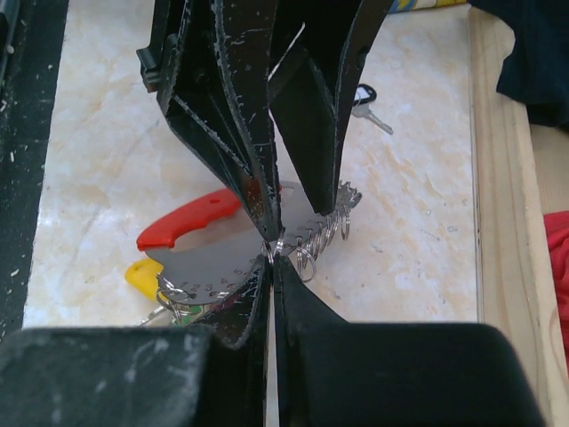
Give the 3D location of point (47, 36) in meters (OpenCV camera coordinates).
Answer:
(-0.194, -0.147, 0.282)

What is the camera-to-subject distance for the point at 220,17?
0.094 meters

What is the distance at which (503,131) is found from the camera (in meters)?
0.317

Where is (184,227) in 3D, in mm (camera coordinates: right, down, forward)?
(-54, 6, 187)

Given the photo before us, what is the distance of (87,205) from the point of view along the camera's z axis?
0.222 m

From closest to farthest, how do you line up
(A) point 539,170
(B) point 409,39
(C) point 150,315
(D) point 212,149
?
(D) point 212,149
(C) point 150,315
(A) point 539,170
(B) point 409,39

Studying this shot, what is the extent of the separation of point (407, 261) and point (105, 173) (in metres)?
0.231

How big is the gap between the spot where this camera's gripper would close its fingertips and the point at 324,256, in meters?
0.111

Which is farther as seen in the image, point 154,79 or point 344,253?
point 344,253

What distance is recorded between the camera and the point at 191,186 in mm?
248

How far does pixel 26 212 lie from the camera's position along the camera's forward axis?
224 millimetres

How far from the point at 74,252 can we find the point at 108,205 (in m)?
0.036

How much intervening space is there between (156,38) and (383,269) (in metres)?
0.209

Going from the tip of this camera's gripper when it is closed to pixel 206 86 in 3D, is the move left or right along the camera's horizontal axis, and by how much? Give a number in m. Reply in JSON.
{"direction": "left", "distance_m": 0.029}

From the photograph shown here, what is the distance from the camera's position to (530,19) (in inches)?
11.43

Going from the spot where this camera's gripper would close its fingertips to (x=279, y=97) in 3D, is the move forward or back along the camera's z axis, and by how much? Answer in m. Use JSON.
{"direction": "forward", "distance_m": 0.027}

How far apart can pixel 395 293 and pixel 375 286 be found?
0.016 meters

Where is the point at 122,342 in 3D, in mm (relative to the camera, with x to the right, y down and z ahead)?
(-15, 12, 33)

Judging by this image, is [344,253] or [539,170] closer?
[344,253]

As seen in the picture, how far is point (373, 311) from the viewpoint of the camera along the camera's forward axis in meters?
0.246

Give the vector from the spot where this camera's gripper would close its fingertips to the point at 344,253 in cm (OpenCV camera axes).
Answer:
(4.8, 0.8, 11.1)

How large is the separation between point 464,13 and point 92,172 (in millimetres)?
519

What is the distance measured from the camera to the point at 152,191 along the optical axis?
0.238m

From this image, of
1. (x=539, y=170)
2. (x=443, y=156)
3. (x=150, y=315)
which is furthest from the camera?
(x=539, y=170)

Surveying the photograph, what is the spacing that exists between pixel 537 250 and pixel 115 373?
290mm

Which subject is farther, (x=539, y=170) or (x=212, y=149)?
(x=539, y=170)

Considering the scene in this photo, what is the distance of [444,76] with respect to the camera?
399mm
